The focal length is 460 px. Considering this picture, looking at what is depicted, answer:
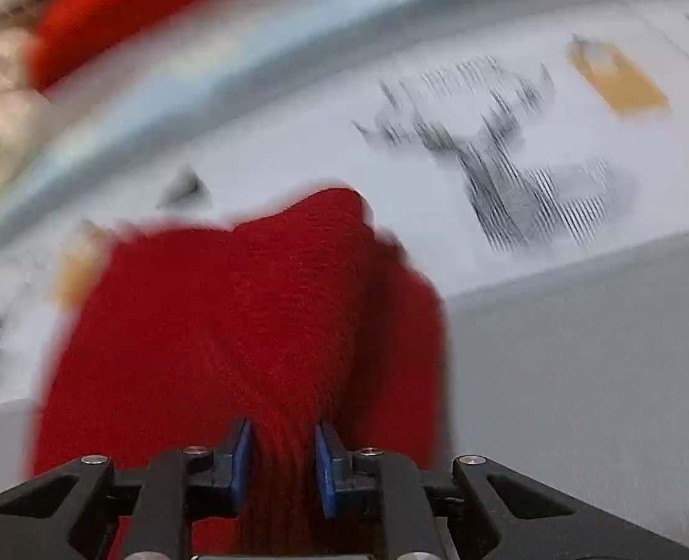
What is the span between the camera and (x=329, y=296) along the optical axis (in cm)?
19.5

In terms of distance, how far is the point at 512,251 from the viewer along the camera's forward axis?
29.5 cm

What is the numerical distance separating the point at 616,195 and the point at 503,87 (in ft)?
0.559

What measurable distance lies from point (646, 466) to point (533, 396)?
77 millimetres

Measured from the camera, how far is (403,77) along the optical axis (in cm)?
46.9

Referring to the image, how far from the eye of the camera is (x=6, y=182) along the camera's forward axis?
2.387 feet

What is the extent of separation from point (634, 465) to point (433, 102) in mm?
355

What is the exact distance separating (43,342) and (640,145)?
620 mm

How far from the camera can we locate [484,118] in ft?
1.259

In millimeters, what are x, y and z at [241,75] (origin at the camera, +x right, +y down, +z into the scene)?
(-139, -294, 607)

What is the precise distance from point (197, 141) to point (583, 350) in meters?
0.515

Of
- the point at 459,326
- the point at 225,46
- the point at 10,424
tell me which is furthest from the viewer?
the point at 225,46

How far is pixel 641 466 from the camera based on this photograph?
0.188m

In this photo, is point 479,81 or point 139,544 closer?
point 139,544

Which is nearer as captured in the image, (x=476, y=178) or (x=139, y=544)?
(x=139, y=544)

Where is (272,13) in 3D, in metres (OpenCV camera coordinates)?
(-0.103, -0.440, 0.666)

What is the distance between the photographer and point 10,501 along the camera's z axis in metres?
0.060

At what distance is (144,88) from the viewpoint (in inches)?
28.63

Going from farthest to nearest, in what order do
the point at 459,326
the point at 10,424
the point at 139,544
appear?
the point at 10,424 → the point at 459,326 → the point at 139,544

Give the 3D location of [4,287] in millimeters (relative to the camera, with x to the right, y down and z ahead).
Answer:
(-529, 1, 588)

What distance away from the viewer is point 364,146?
42.0cm

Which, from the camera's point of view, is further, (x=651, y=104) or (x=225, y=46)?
(x=225, y=46)

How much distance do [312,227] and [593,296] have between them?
0.173m
